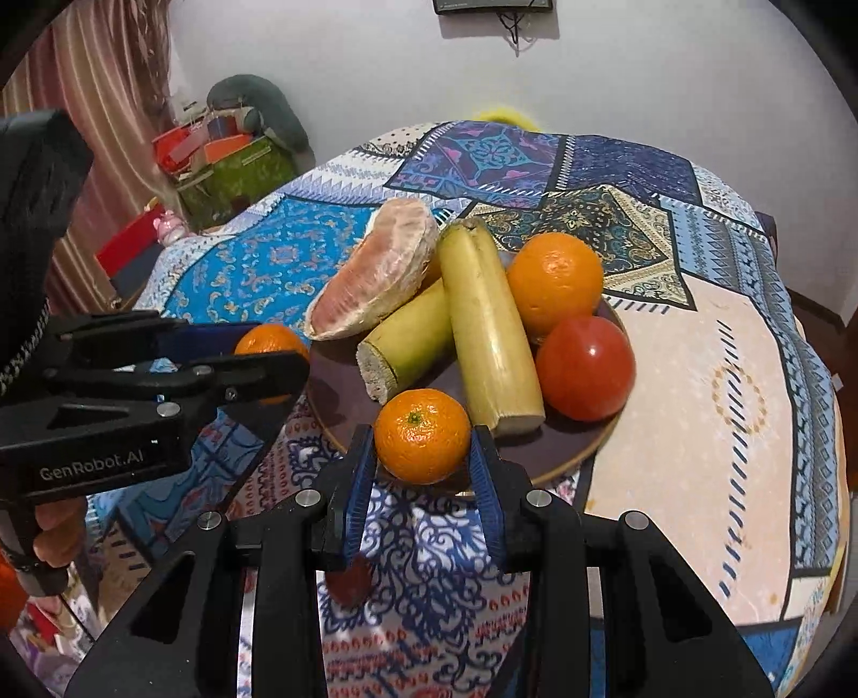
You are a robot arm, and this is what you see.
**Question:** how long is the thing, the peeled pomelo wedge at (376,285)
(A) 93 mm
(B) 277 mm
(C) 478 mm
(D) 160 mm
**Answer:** A

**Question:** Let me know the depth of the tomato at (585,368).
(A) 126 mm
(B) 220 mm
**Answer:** A

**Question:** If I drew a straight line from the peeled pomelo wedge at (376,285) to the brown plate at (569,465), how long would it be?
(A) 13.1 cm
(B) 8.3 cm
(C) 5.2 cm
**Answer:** A

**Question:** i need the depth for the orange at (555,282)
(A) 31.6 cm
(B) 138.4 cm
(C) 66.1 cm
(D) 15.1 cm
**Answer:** D

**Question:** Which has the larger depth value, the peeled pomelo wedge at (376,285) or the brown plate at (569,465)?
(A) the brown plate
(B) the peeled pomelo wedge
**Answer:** B

